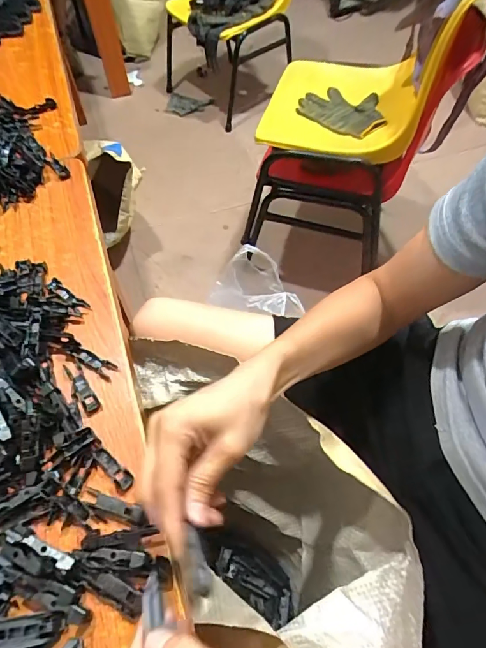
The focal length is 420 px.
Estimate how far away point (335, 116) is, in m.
0.968
